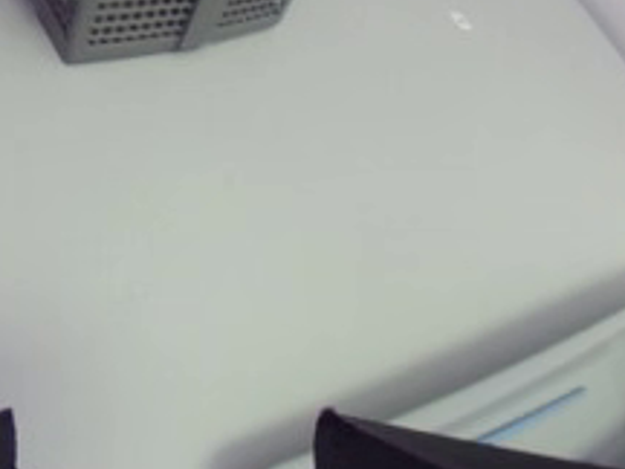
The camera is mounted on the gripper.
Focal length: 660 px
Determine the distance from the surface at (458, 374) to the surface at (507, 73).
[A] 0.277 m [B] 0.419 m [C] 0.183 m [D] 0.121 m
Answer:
A
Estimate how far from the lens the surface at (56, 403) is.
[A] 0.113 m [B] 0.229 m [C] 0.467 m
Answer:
B
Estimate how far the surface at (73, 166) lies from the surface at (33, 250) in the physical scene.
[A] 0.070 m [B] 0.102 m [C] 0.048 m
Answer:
C
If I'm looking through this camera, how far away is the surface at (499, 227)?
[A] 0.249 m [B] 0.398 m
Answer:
B
